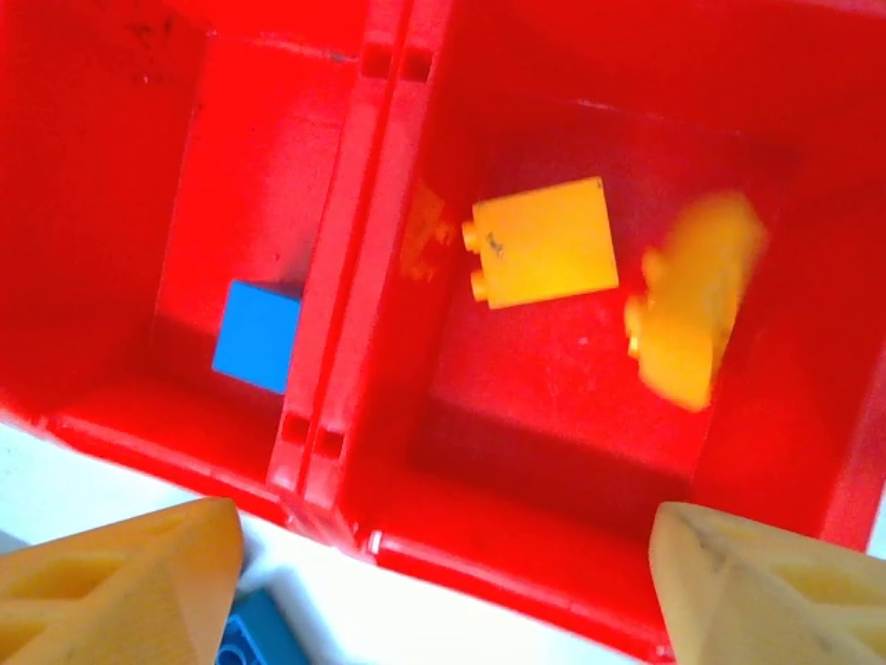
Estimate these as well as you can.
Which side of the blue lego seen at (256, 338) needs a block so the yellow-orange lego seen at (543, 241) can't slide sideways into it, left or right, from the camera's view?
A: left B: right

B

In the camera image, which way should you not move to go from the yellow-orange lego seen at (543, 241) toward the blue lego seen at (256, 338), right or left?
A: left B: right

B

